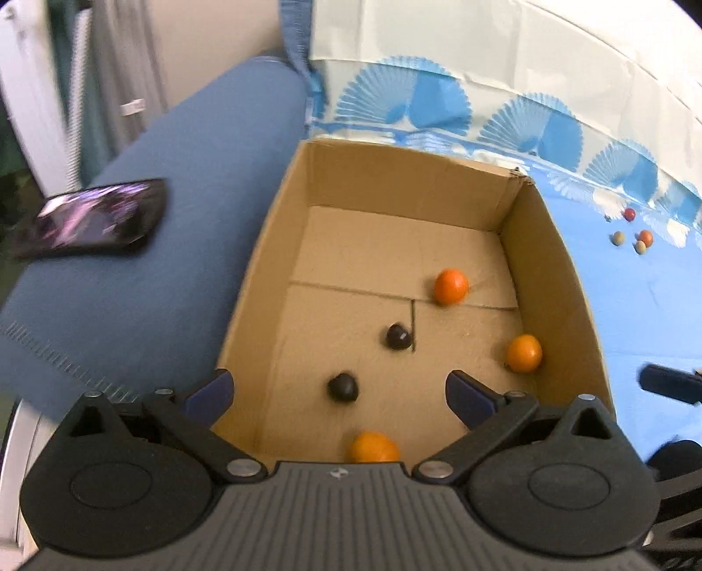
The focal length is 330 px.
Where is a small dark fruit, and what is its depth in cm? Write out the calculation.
Pixel: (342, 387)
Edges: (327, 387), (358, 387)
Apparent size = 358 - 327 = 31 px
True size ≈ 2.6 cm
Depth = focal length × true size / apparent size = 330 × 2.6 / 31 = 27.7 cm
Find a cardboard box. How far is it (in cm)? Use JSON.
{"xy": [364, 222], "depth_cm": 40.8}
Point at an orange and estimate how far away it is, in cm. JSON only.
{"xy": [525, 352], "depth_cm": 27.6}
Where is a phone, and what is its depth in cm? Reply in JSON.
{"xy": [115, 217], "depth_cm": 19.7}
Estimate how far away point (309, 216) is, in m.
0.409
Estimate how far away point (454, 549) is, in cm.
3.8
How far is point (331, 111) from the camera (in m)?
0.571
